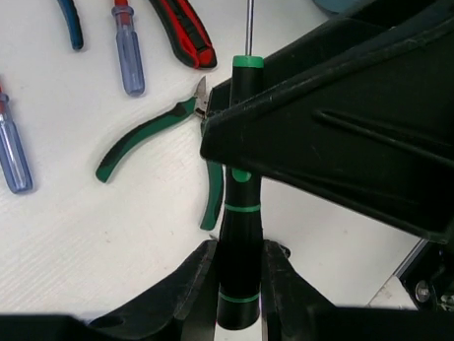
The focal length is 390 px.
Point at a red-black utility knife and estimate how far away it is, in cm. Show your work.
Pixel: (184, 28)
Opposite edges: (161, 20), (189, 4)
Size in the image = √((189 − 161)² + (20 − 4)²) = 32 px
Actual size ≈ 3.3 cm
Distance from the camera = focal length × actual size ÷ size in the image = 390 × 3.3 ÷ 32 = 40.2 cm
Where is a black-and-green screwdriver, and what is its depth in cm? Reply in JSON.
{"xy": [237, 258], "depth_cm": 13.6}
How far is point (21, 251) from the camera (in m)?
0.318
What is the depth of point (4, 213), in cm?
31.4
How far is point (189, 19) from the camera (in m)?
0.380
